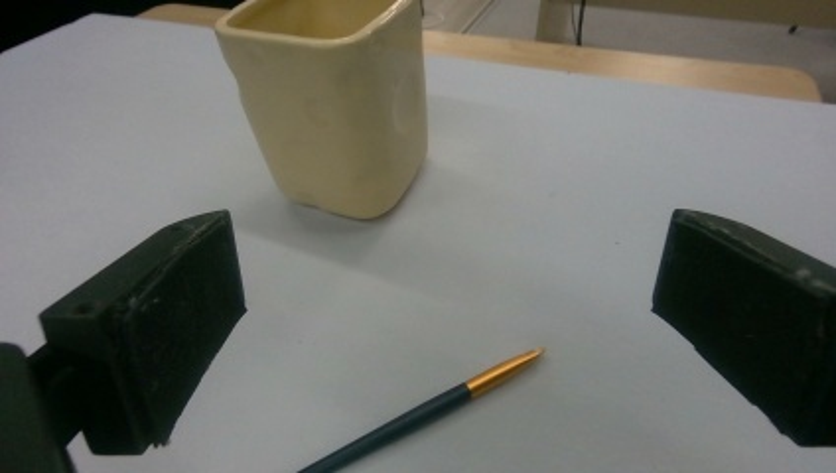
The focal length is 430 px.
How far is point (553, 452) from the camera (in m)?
0.17
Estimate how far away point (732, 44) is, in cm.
178.0
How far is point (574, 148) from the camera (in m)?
0.30
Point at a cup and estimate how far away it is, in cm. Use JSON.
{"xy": [324, 56], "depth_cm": 18.2}
